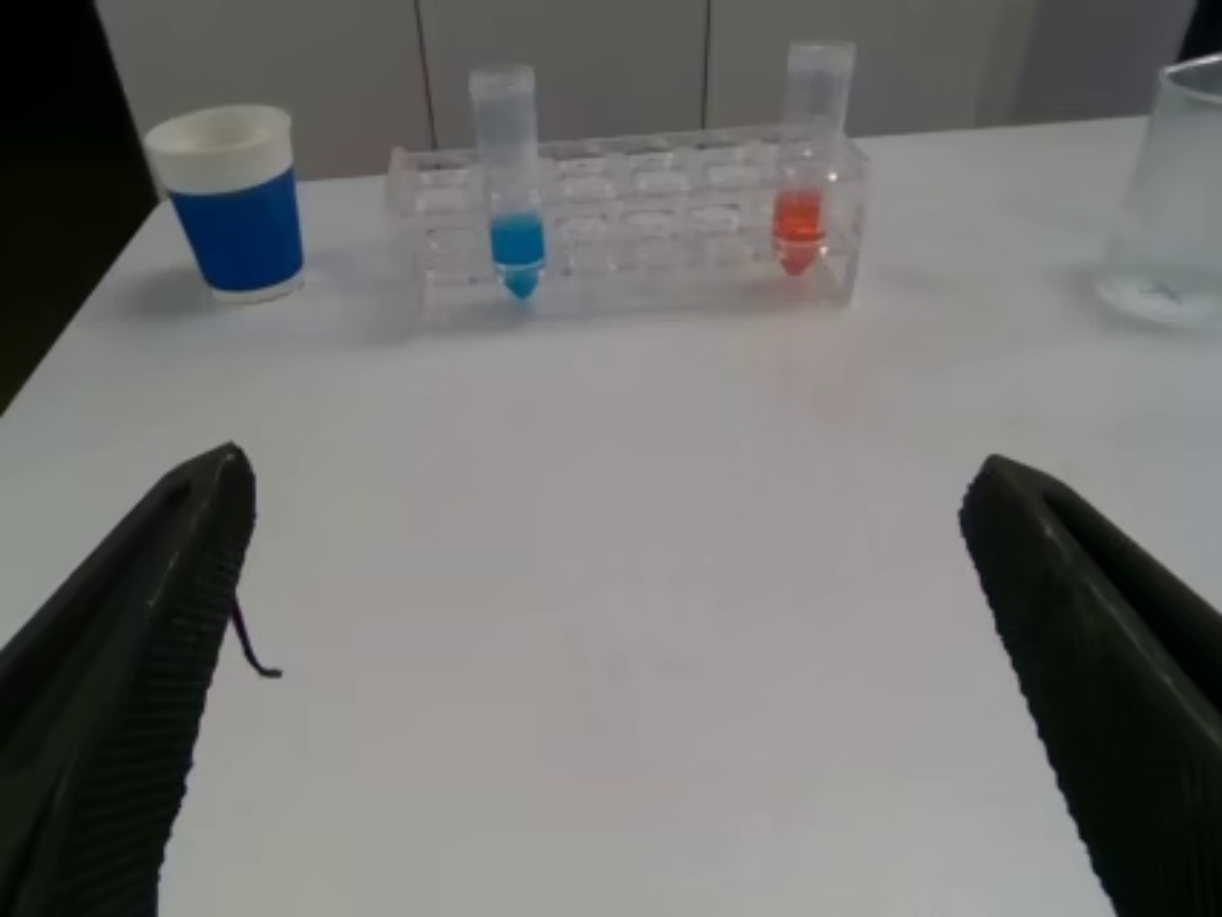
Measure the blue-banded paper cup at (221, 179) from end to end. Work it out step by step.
Actual size ≈ 10.4 cm
Opposite edges: (214, 110), (233, 299)
Size in the image = √((233 − 214)² + (299 − 110)²) = 190 px
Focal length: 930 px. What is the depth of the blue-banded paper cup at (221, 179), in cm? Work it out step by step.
Depth = focal length × actual size / size in the image = 930 × 10.4 / 190 = 50.9 cm
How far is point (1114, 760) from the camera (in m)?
0.084
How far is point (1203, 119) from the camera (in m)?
0.400
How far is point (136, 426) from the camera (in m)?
0.446
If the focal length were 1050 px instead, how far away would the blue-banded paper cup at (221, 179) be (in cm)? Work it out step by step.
Depth = focal length × actual size / size in the image = 1050 × 10.4 / 190 = 57.5 cm
